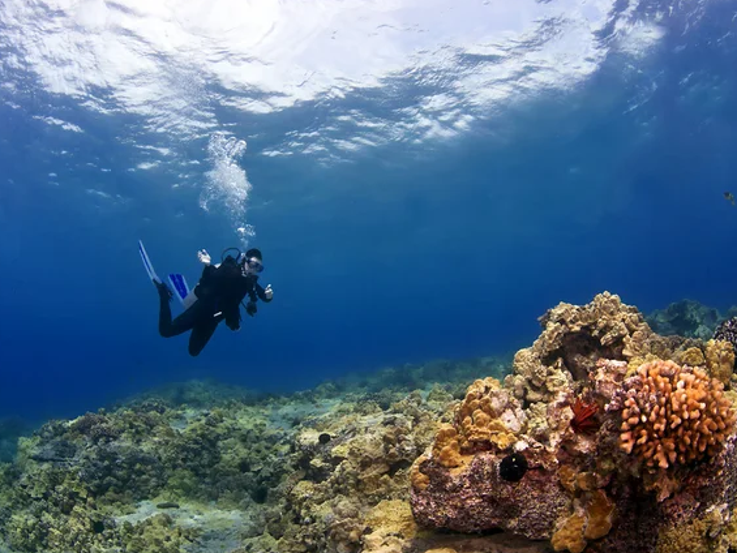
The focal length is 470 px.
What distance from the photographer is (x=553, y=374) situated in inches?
221

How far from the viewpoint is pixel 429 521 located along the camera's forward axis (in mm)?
3803

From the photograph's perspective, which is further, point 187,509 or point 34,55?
point 34,55

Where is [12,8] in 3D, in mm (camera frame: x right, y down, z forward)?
(-12766, -9611, 16924)

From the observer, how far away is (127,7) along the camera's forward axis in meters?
17.5

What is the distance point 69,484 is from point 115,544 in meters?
2.00

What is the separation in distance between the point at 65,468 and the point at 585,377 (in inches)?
356

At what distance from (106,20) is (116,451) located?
1676 centimetres

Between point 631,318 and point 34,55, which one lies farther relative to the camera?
point 34,55

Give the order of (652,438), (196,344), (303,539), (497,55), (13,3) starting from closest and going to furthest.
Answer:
(652,438) → (303,539) → (196,344) → (13,3) → (497,55)

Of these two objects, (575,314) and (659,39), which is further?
(659,39)

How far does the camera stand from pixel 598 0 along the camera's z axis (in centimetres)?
1981

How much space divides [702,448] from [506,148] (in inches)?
1445

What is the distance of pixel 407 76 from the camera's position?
2423cm

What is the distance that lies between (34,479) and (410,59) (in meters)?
21.8

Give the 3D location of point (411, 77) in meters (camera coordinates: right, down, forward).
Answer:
(2.24, -10.34, 24.37)

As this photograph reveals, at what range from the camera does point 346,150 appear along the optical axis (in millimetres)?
33142

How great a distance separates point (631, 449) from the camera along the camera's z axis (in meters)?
2.95

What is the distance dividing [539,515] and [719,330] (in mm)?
3941

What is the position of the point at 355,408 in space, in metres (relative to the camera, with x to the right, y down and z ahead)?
(-0.32, 3.25, 11.51)

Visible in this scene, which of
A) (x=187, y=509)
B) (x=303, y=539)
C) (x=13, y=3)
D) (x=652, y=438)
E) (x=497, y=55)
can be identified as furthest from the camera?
(x=497, y=55)

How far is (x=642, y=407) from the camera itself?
2.96 metres

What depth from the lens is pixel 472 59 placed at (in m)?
23.2
